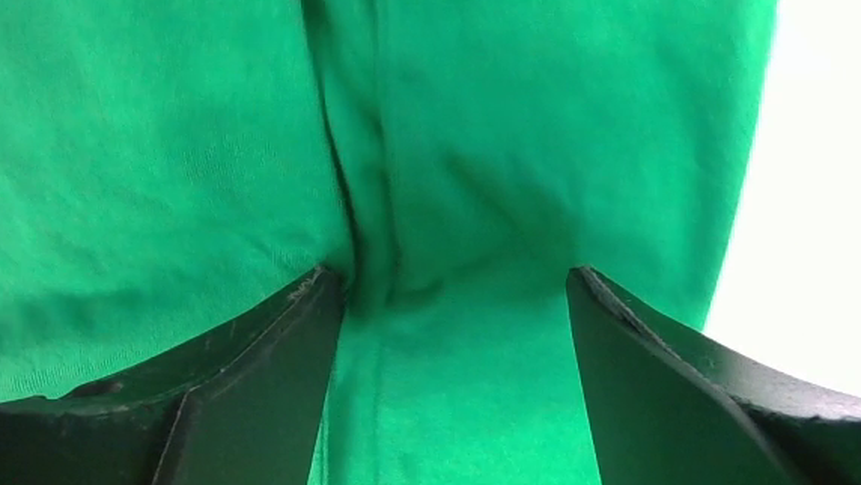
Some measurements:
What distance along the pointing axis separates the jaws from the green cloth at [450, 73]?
The green cloth at [450, 73] lies ahead of the gripper tips, along the gripper axis, by 23 millimeters.
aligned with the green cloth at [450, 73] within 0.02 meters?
no
